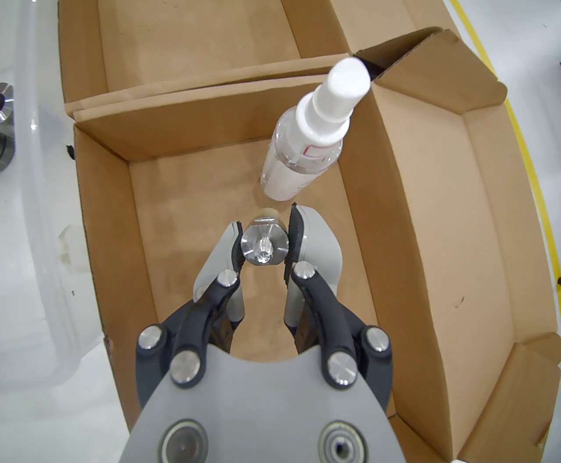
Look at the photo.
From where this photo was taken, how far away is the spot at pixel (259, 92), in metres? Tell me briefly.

In camera coordinates, the spot at pixel (259, 92) has a depth of 0.148 m.

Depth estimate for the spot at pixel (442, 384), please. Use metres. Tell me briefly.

The distance from the camera to the spot at pixel (442, 384) is 0.149 m.

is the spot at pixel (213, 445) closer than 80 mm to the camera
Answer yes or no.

Yes

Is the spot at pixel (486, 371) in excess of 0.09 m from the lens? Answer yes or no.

Yes

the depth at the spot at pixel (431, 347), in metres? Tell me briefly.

Relative to the camera, the spot at pixel (431, 347) sits at a depth of 0.155 m.

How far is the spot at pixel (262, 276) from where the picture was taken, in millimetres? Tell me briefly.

Seen from the camera, the spot at pixel (262, 276) lies at a depth of 201 mm.

